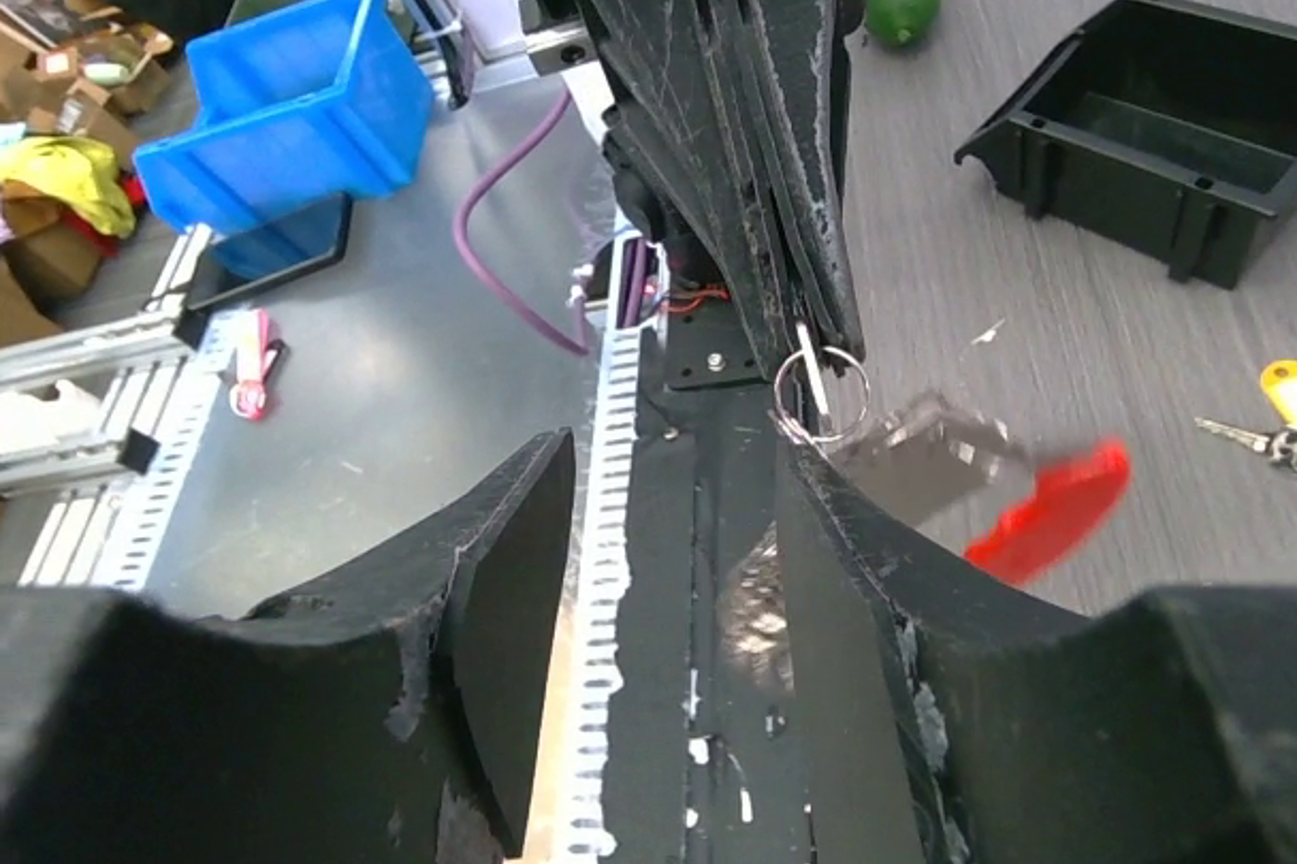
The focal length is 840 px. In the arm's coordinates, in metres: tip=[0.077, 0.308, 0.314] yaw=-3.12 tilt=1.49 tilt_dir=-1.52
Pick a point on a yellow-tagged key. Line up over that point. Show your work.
Yellow-tagged key: at (1291, 385)
Where the gripper would land: (873, 757)
Gap right in the image ≈ 0.223 m
Gap up in the image ≈ 0.155 m
Image right, in the arm's axes = (cos(yaw), sin(yaw)) = (cos(-3.12), sin(-3.12)) = (-1.000, -0.022)
Image up, in the arm's axes = (-sin(yaw), cos(yaw)) = (0.022, -1.000)
Move = gap right * image right + gap up * image up = 0.223 * (-1.000, -0.022) + 0.155 * (0.022, -1.000) = (-0.220, -0.160) m
Goal = tip + move = (0.077, 0.308) + (-0.220, -0.160) = (-0.143, 0.148) m
Distance to move = sqrt((-0.220)^2 + (-0.160)^2) = 0.272 m
Already lined up (within 0.02 m)? 0.272 >= 0.02, so no
